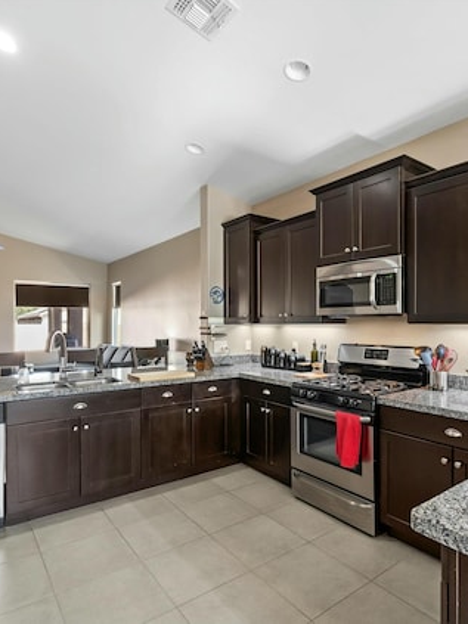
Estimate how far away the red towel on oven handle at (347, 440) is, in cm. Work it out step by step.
Edges: (349, 412), (349, 470)
True size ≈ 38.1 cm
Size in the image = 470 − 412 = 58 px
Focal length ≈ 400 px
Distance = focal length × true size / size in the image = 400 × 38.1 / 58 = 262.8 cm
